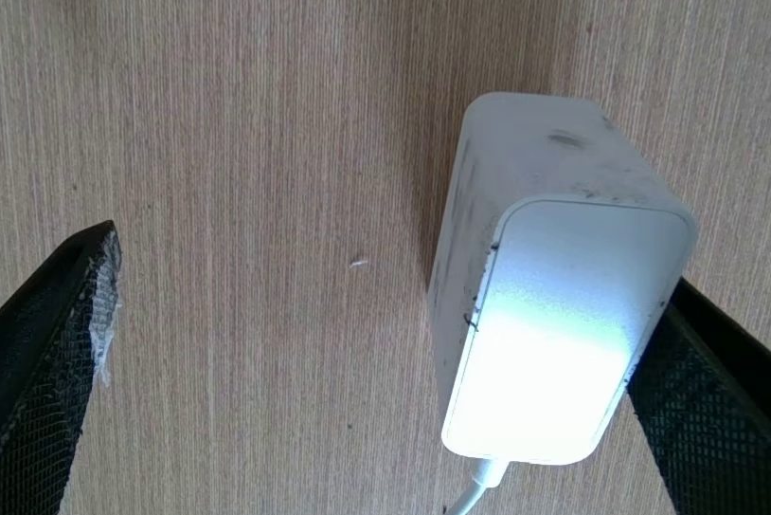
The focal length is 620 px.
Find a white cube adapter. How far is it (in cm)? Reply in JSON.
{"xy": [568, 229], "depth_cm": 8.7}
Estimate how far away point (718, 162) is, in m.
0.136
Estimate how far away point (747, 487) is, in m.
0.075
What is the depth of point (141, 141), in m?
0.141
